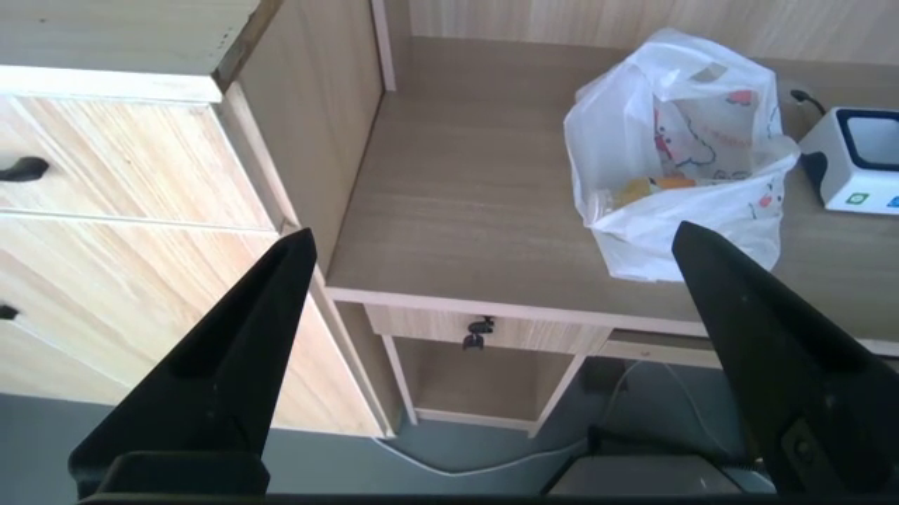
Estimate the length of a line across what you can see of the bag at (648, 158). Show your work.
Physical size ≈ 24.8 cm
Edges: (572, 169), (788, 138)
Size in pixels = √((788 - 572)² + (169 - 138)²) = 218 px
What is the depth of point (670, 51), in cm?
51.5
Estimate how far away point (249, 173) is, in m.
0.331
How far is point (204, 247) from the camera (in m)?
0.415
